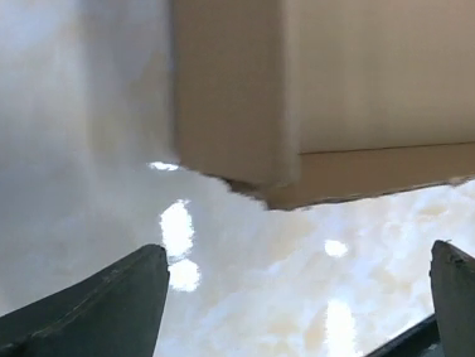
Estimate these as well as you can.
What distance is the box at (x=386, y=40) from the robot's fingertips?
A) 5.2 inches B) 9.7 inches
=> A
